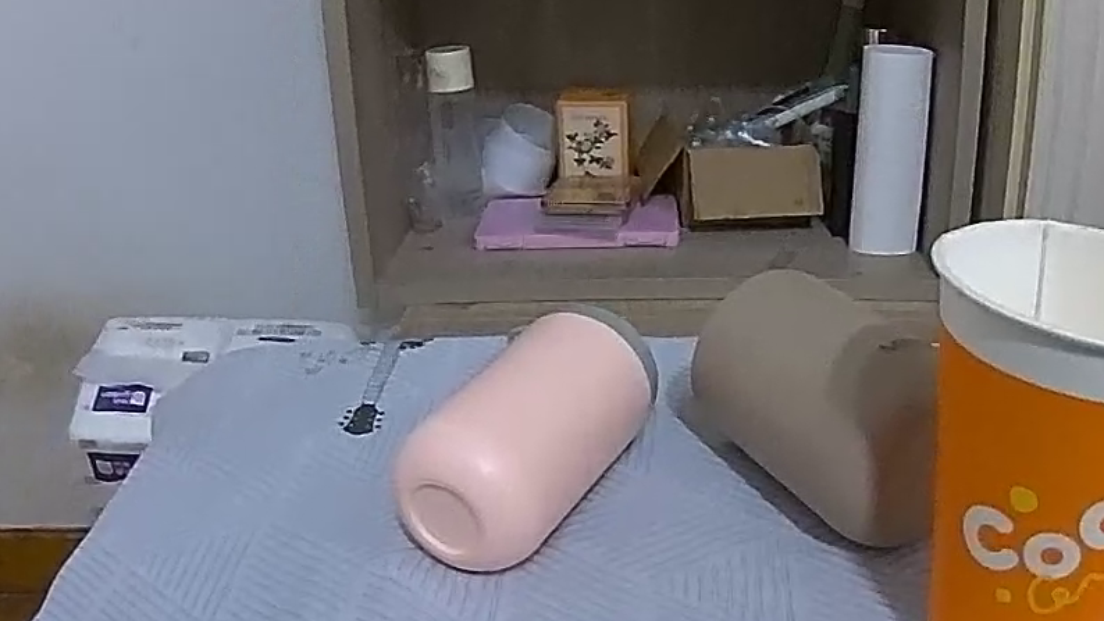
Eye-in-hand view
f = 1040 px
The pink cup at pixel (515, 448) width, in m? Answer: Approximately 0.057 metres.
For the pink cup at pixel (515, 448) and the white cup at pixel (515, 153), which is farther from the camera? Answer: The white cup.
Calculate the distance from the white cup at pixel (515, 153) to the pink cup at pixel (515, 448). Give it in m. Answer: Approximately 0.649 metres.
